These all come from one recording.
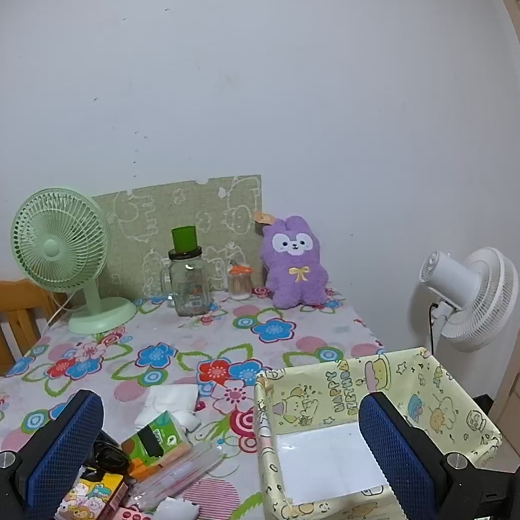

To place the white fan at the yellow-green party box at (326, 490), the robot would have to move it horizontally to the left in the image.
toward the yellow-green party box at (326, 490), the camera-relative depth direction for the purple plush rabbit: closer
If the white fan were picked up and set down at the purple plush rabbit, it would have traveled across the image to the left.
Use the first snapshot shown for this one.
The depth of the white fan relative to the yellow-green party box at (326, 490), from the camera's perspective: farther.
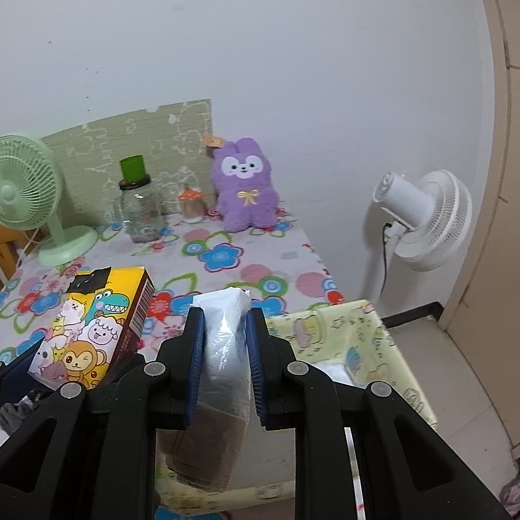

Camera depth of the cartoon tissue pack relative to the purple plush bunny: closer.
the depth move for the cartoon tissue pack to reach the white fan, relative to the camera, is farther
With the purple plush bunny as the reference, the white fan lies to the right in the picture.
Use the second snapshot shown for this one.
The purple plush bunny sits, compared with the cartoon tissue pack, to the right in the photo.
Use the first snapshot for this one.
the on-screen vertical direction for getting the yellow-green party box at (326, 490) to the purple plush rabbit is up
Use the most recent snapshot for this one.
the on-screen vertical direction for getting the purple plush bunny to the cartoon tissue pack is down
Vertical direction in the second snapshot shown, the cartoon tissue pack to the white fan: up.
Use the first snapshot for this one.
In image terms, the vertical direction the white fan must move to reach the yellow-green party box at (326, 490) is down.
